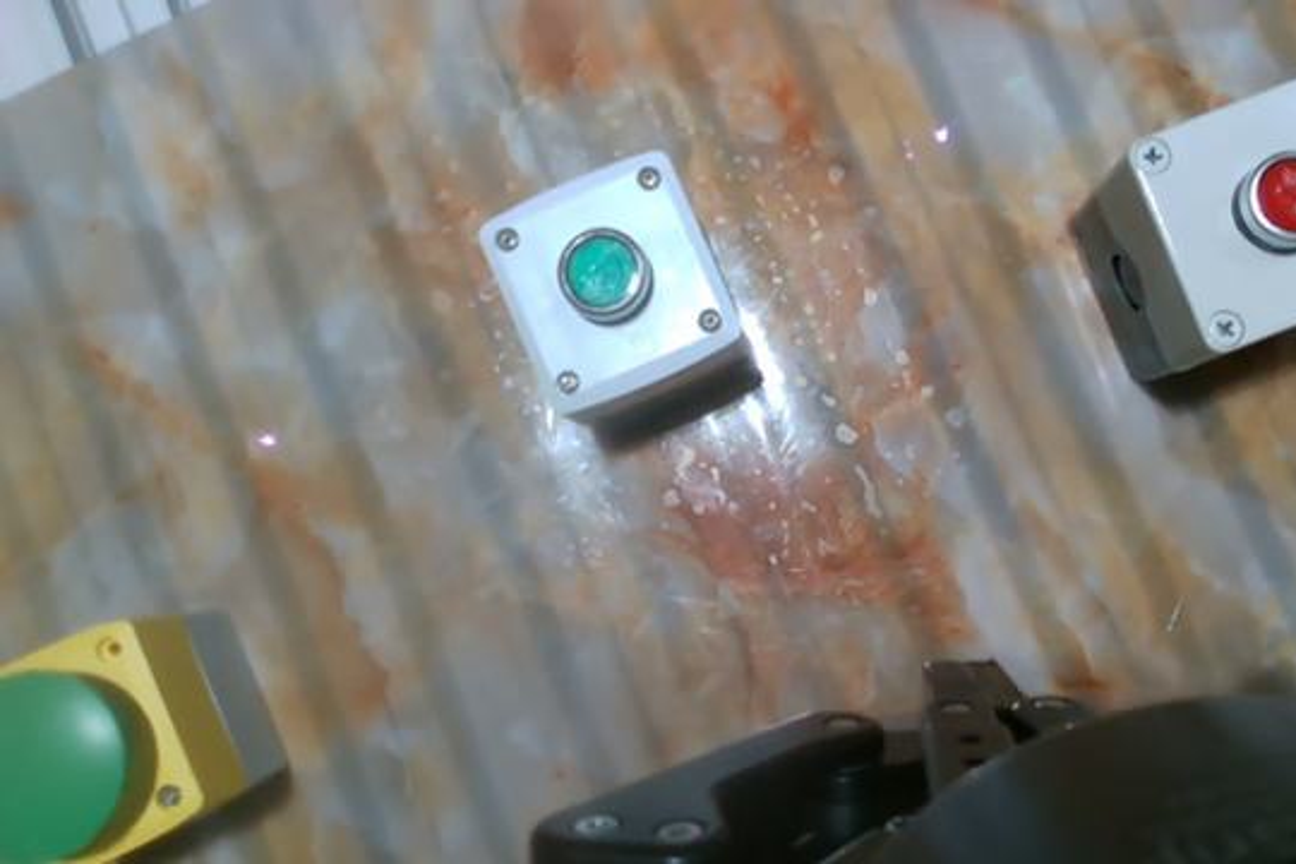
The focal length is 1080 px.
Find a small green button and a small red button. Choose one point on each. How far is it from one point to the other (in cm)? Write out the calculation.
Small green button: at (613, 284), depth ≈ 35.2 cm
Small red button: at (1261, 217), depth ≈ 33.7 cm
Offset in the image plane ≈ 20.4 cm
Depth offset = 35.2 - 33.7 = 1.5 cm
Distance = sqrt(offset in the image plane^2 + depth offset^2) = sqrt(20.4^2 + 1.5^2) = 20.5 cm
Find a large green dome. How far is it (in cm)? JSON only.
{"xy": [94, 735], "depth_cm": 34.1}
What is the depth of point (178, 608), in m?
0.431
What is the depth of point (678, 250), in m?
0.364
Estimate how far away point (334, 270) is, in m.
0.442
